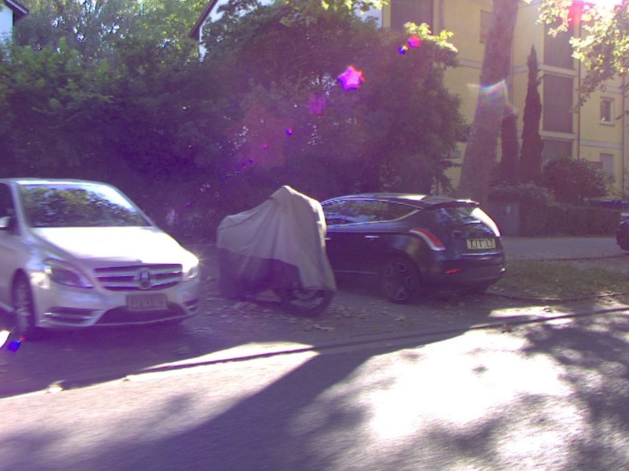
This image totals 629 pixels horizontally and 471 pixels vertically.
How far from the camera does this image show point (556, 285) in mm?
10645

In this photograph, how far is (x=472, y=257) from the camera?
9.25 metres

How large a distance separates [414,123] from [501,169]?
10489 millimetres

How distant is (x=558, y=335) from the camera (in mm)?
7541

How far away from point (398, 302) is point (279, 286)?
1.78 metres

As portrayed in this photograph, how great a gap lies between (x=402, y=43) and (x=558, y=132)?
1637 cm

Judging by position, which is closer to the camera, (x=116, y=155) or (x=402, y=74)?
(x=116, y=155)

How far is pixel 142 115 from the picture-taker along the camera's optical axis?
47.9 ft

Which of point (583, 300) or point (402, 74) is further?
point (402, 74)

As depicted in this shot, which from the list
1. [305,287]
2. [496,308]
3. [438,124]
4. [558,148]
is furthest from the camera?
[558,148]

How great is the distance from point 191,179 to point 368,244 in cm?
705

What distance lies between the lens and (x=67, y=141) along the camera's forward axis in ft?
43.6

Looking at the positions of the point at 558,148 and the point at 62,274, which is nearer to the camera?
the point at 62,274

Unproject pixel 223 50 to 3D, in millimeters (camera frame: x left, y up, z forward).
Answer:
(2499, 4908, 17749)

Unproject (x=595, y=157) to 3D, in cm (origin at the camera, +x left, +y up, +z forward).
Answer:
(-1197, 334, 3078)

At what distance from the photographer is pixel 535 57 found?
29954 millimetres

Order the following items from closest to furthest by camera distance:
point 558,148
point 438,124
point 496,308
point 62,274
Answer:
point 62,274
point 496,308
point 438,124
point 558,148

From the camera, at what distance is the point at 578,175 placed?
86.4ft

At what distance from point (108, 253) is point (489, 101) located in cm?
898

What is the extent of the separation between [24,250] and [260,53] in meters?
13.7

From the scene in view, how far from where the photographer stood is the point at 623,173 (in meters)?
37.6

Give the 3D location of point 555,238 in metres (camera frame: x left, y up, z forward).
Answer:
(-7.19, -0.03, 21.61)

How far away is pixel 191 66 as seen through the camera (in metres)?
15.3
